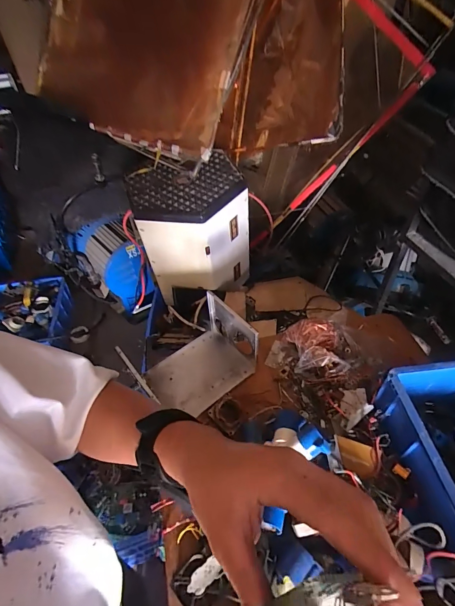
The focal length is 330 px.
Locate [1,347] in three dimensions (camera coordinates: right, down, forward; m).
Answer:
(-0.223, 0.044, 0.322)

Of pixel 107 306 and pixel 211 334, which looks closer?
pixel 211 334

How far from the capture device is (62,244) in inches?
66.27

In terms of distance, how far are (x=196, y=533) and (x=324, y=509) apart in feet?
2.016

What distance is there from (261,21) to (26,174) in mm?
1211

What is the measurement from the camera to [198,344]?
1.024 m

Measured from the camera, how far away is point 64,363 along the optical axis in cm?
35.3

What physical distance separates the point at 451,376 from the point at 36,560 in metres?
0.825

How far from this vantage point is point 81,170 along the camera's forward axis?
4.725 feet

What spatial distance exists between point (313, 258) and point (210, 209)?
1102 mm

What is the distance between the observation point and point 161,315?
1754mm

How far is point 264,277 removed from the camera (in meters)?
1.762

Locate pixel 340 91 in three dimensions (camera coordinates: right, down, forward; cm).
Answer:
(42.0, -78.9, 122.0)

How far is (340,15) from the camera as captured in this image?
1332 mm

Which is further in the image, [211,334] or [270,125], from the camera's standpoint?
[270,125]

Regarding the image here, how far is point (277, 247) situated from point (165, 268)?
64.3cm

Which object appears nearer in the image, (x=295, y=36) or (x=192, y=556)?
(x=192, y=556)

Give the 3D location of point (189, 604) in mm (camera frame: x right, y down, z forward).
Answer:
(-71, 558, 606)

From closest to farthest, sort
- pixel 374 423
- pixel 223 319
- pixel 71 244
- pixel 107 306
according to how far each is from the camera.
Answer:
pixel 374 423 < pixel 223 319 < pixel 71 244 < pixel 107 306

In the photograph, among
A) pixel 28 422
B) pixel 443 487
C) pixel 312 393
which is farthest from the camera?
pixel 312 393

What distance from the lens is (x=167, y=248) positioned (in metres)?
1.332

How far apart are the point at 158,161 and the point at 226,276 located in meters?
0.569

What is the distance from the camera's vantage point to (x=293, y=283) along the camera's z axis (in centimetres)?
159.1
